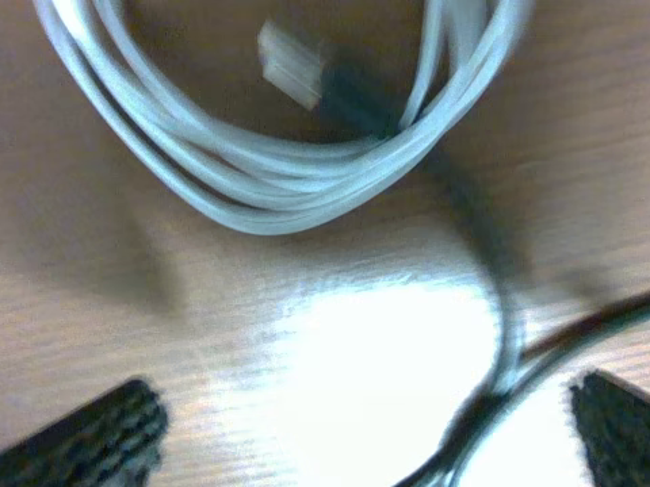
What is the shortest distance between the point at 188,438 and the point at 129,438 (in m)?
0.052

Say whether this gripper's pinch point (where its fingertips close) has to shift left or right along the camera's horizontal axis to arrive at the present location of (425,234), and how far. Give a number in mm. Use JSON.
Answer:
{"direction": "right", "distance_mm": 18}

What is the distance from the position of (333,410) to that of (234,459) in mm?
35

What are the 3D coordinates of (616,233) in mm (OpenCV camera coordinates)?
(77, -3, 109)

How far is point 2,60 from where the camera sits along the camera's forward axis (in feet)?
0.346

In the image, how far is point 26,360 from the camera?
0.422 feet

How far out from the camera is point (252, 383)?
0.417ft

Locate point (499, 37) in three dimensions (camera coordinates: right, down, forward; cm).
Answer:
(4.0, -4.7, 9.7)

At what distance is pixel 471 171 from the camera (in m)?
0.106

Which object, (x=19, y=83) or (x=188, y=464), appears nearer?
(x=19, y=83)

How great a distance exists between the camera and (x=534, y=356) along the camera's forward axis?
0.393ft

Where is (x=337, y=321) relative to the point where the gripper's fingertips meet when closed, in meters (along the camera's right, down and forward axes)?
(-0.004, -0.013, 0.025)

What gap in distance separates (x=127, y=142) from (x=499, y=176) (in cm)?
9.0

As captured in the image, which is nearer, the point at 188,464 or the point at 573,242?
the point at 573,242

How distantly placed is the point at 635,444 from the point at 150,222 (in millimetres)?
114

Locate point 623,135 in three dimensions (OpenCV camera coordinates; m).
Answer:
(0.074, -0.027, 0.102)

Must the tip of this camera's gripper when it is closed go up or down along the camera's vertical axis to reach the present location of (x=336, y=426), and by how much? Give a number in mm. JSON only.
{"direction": "down", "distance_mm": 21}

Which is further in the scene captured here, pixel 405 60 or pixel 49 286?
pixel 49 286

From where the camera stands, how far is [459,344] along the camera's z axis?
120 mm

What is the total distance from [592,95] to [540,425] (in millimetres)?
95

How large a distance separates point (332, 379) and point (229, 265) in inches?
1.70

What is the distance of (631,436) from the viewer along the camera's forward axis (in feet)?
0.232

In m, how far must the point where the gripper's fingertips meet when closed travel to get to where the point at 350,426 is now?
0.040

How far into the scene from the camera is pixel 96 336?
12.5 centimetres

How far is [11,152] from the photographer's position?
11.2 centimetres
